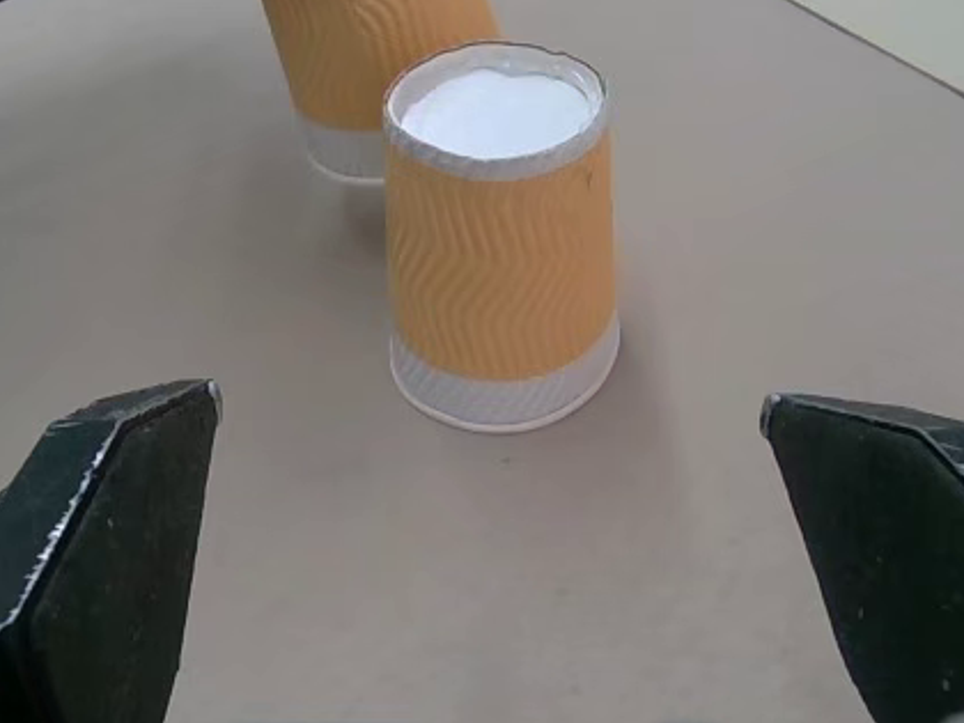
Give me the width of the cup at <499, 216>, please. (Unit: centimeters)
My estimate is 5.9 centimeters.
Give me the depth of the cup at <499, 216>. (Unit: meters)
I'd estimate 0.219 meters.
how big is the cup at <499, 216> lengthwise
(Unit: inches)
close to 4.2 inches
